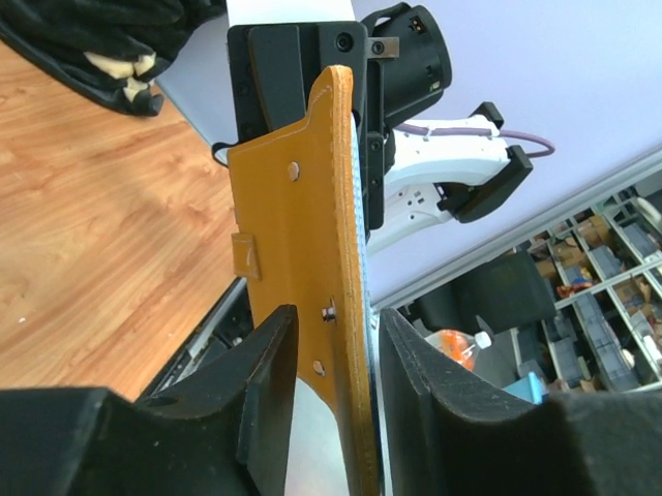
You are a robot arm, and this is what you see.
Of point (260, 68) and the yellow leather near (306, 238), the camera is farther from point (260, 68).
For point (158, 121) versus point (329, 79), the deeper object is point (158, 121).
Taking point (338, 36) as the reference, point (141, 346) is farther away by thirty-three centimetres.
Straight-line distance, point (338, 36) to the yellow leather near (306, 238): ten centimetres.
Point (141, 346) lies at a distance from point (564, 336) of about five hundred thirty-one centimetres.
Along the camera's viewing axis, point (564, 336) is four hundred ninety-two centimetres out.
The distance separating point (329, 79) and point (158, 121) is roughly seventy-three centimetres.
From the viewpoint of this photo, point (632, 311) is four hundred seventy-six centimetres away.
